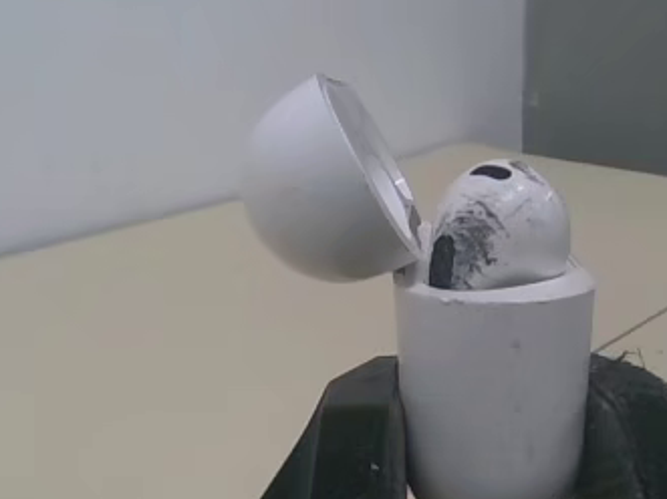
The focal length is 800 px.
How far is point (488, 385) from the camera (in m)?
0.075
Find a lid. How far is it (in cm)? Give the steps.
Pixel: (329, 204)
Opposite edges: (278, 101), (365, 276)
Size in the image = √((365 - 278)² + (276 - 101)²) = 195 px
Physical size ≈ 1.9 cm
Depth = focal length × physical size / size in the image = 800 × 1.9 / 195 = 7.8 cm
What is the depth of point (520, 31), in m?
0.838
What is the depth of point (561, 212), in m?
0.079
